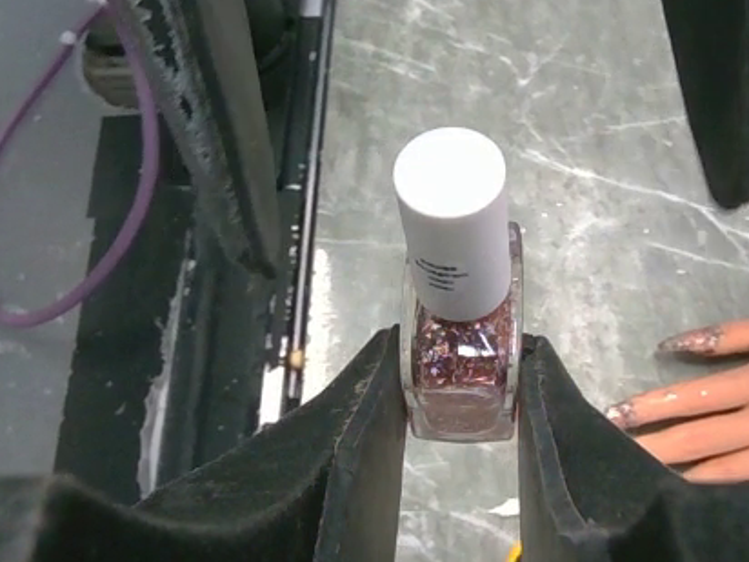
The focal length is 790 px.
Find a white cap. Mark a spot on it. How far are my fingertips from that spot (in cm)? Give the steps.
Where the fingertips would meet: pixel (463, 352), depth ≈ 14.9 cm
White cap: pixel (449, 166), depth ≈ 10.8 cm
Ahead = object depth - fingertip depth = 10.8 - 14.9 = -4.1 cm
Right of the fingertips ≈ 0.0 cm
Down from the fingertips ≈ -3.0 cm
Distance = √(ahead² + right² + down²) = √((-4.1)² + 0.0² + (-3.0)²) = 5.1 cm
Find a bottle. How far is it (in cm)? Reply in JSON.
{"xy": [460, 324], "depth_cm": 12.6}
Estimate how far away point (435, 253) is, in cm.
11.0
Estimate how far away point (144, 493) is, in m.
0.402
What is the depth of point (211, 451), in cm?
41.0
